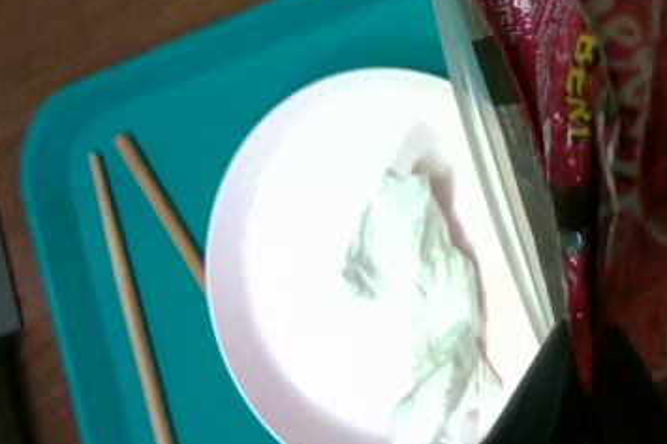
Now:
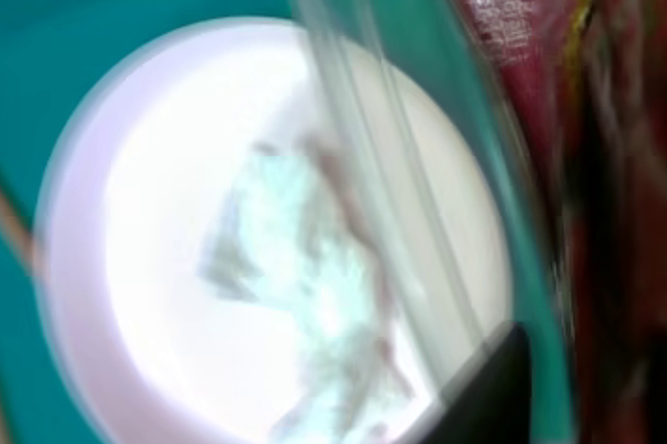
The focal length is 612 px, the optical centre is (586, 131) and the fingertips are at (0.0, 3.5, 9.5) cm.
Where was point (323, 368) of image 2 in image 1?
[434, 357]
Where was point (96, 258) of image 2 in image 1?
[240, 262]
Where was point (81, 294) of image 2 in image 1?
[229, 294]
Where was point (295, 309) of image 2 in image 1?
[414, 307]
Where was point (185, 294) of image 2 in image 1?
[320, 292]
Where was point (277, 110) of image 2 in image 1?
[400, 141]
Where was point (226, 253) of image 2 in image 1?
[363, 259]
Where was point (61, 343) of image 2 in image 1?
[217, 338]
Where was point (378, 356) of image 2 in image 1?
[477, 350]
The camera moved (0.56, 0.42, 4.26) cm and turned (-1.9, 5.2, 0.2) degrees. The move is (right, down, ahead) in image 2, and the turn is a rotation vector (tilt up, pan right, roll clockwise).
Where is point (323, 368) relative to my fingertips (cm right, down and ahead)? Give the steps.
Same point in image 1: (434, 357)
Lens distortion: small
Without the rotation = (434, 357) rotated by (1.9, -5.2, -0.2) degrees = (376, 341)
Shift in x = 376 - 323 = 53 px
Pixels from centre = 376 - 586 = -210 px
Depth = (focal length * move right - pixels from centre * move ahead) / shift = (612 * 0.56 - (-210) * 4.26) / 53 = (342.72 - (-894.6)) / 53 = 1237.32 / 53 = 23.3 cm
Right of the camera = (x - centre x) * depth / focal length = (323 - 586) * 23.3 / 612 = -10.0 cm
Down from the camera = (y - centre y) * depth / focal length = (368 - 131) * 23.3 / 612 = 9.0 cm
From the fingertips = (right, down, depth) - fingertips = (-10.0, 9.0, 23.3) - (0.0, 3.5, 9.5) = (-10.0, 5.5, 13.8) cm
Between the fingers? no
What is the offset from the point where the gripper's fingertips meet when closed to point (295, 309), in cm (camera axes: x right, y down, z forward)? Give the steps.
Same point in image 1: (414, 307)
Lens distortion: small
Without the rotation = (414, 307) rotated by (1.9, -5.2, -0.2) degrees = (355, 291)
Shift in x = 355 - 295 = 60 px
Pixels from centre = 355 - 586 = -231 px
Depth = (focal length * move right - pixels from centre * move ahead) / shift = (612 * 0.56 - (-231) * 4.26) / 60 = (342.72 - (-984.06)) / 60 = 1326.78 / 60 = 22.1 cm
Right of the camera = (x - centre x) * depth / focal length = (295 - 586) * 22.1 / 612 = -10.5 cm
Down from the camera = (y - centre y) * depth / focal length = (309 - 131) * 22.1 / 612 = 6.4 cm
From the fingertips = (right, down, depth) - fingertips = (-10.5, 6.4, 22.1) - (0.0, 3.5, 9.5) = (-10.5, 2.9, 12.6) cm
Between the fingers? no
